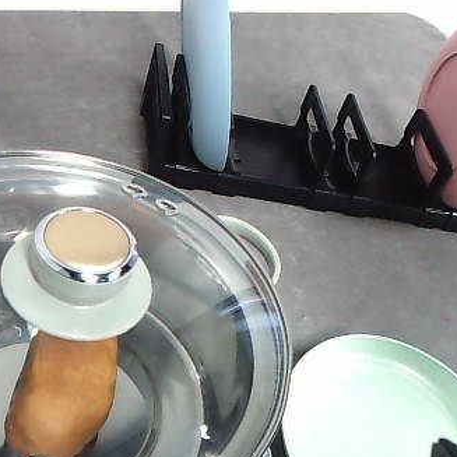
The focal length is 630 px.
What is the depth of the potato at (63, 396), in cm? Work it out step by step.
Physical size ≈ 5.4 cm
Endpoints: (15, 389), (113, 404)
Size in pixels = √((113 − 15)² + (404 − 389)²) = 99 px
Depth = focal length × physical size / size in pixels = 630 × 5.4 / 99 = 34.4 cm
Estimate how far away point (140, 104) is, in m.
0.711
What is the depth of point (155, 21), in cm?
83.4
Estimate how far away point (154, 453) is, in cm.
41.5
